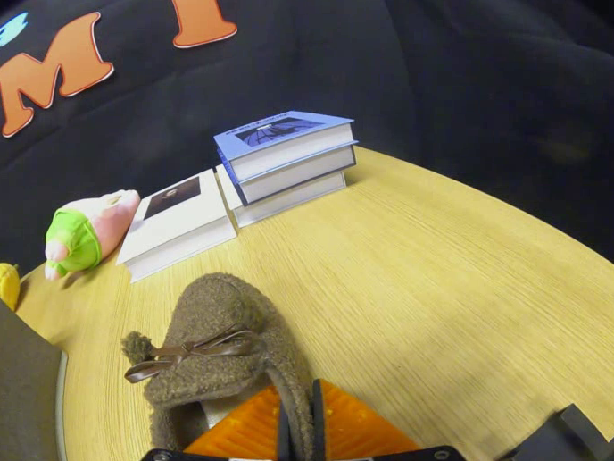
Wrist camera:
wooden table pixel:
(454, 305)
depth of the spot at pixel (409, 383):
14.7 cm
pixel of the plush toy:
(90, 237)
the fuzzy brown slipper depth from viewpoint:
13.5 cm
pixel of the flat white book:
(178, 223)
